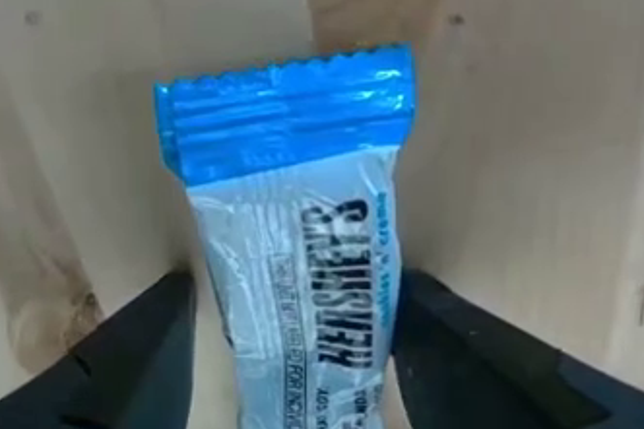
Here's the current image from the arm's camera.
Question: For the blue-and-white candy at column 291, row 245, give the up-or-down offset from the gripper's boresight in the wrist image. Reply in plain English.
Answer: That's 0.021 m up, gripper frame.

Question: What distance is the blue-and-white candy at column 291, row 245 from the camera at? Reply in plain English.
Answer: Roughly 0.082 m from the viewpoint.

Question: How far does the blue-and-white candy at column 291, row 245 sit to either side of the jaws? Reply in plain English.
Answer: 0.005 m left, approximately.

